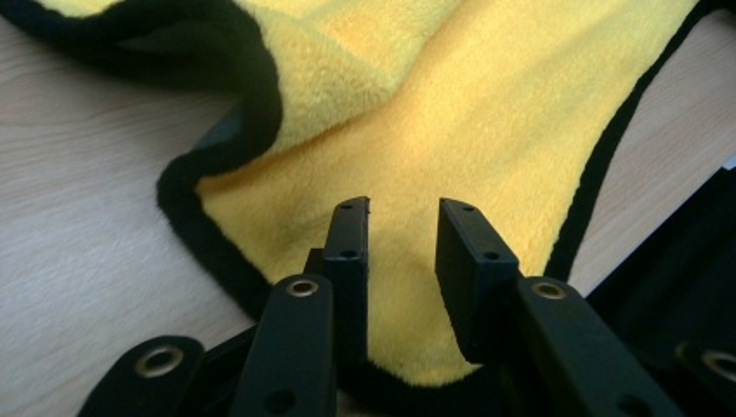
What margin of depth does the yellow cloth located at column 434, row 113 have over the spot at pixel column 354, row 357? (Unit: cm) Return JSON.
=> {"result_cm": 6.5}
Ranking the spot at pixel column 40, row 327 and the spot at pixel column 545, row 174 by distance from the camera, which comes out farther? Return JSON.
=> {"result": "spot at pixel column 545, row 174"}
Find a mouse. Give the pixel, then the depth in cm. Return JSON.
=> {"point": null, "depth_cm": null}
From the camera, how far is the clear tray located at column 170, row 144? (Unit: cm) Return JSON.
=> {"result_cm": null}
Please tell me whether the spot at pixel column 320, row 240 or the spot at pixel column 138, row 72 is farther from the camera. Return JSON.
=> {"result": "spot at pixel column 138, row 72"}
